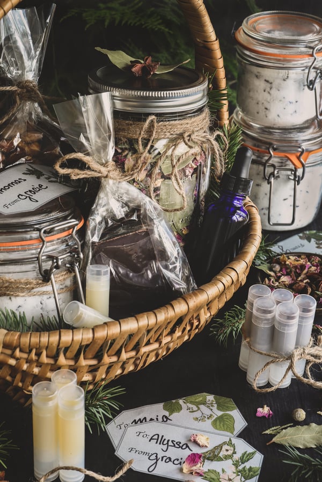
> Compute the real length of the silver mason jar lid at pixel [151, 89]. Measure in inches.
Maybe 3.4 in.
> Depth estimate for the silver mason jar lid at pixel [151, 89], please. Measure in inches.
22.8 in.
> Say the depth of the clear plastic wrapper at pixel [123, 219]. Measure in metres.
Looks like 0.595 m.
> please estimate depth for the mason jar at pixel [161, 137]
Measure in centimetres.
Roughly 58.6 cm from the viewpoint.
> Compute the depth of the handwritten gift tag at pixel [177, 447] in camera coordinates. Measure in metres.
That's 0.534 m.
